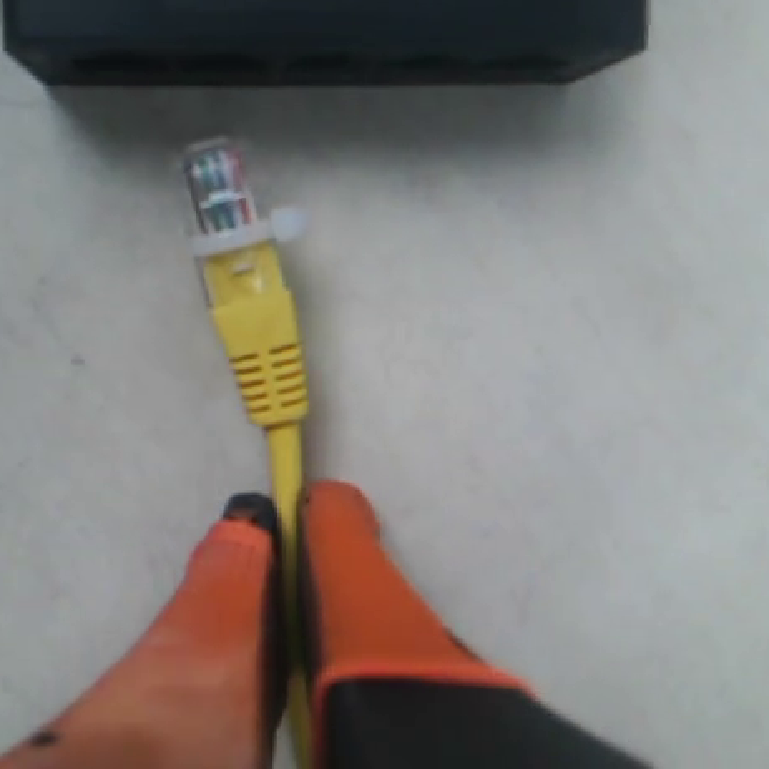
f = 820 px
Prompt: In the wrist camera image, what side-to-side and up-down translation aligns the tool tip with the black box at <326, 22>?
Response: right by 4mm; up by 74mm

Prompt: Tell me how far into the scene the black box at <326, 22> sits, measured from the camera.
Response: 98mm

